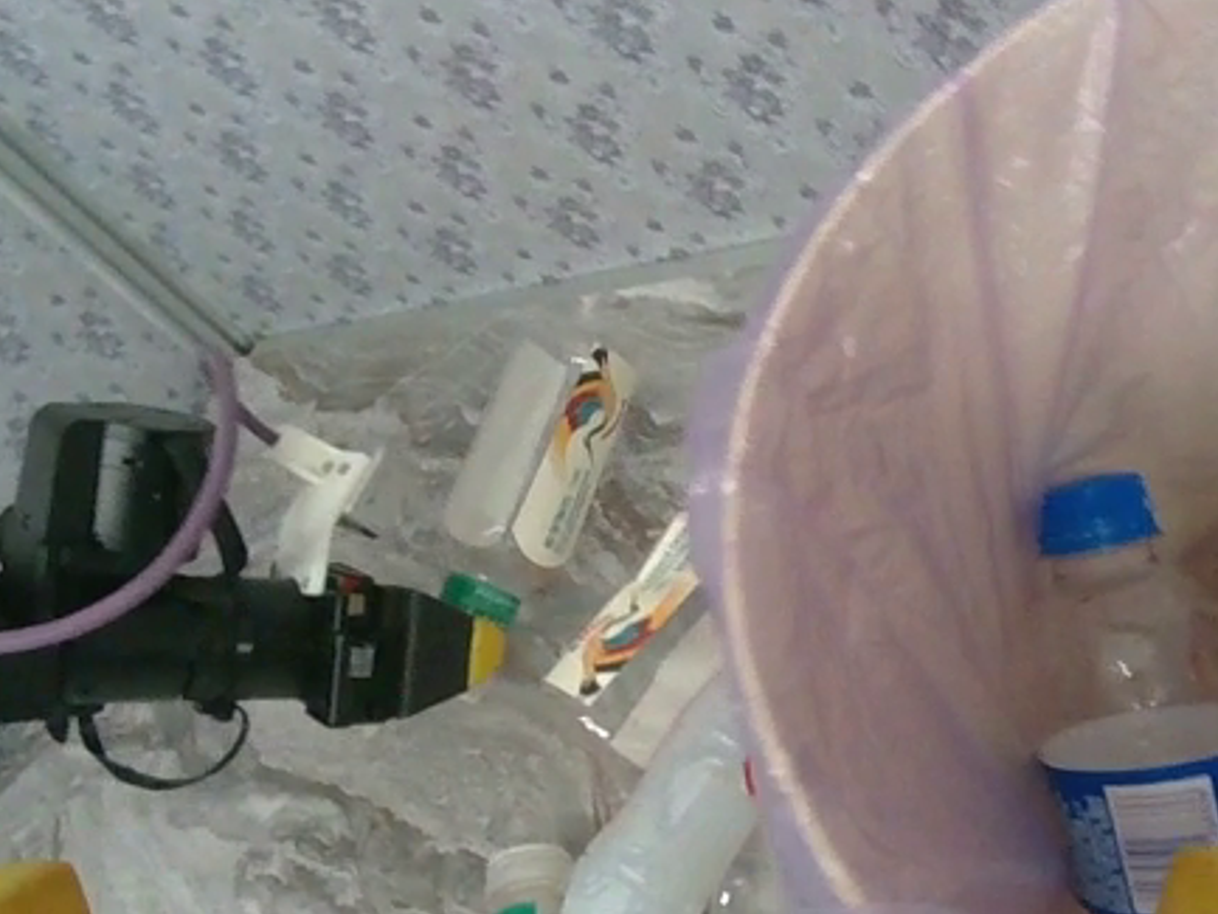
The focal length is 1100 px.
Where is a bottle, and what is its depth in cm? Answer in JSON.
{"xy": [651, 873], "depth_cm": 43.8}
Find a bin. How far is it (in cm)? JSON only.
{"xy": [1039, 293], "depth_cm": 26.4}
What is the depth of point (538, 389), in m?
0.62
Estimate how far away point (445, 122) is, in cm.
74.1
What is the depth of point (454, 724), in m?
0.62
